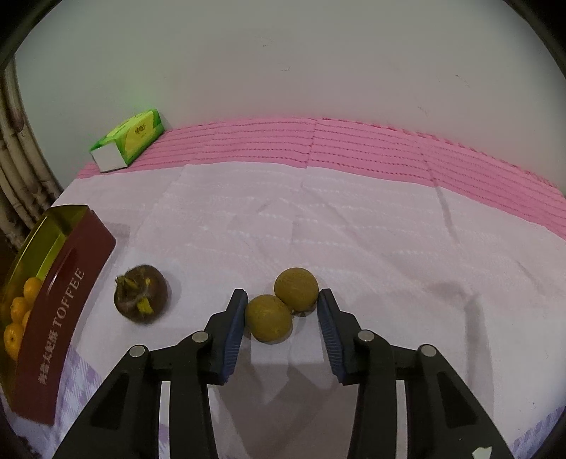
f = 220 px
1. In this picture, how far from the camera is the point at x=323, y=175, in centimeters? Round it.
Approximately 22 centimeters.
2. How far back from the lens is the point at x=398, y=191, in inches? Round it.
Approximately 8 inches.
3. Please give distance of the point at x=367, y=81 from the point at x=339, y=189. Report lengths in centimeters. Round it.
Approximately 20 centimeters.
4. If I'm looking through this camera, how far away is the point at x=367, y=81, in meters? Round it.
Approximately 0.24 meters.
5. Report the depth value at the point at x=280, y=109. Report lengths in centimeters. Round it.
Approximately 31 centimeters.
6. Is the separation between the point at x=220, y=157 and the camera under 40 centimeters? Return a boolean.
True
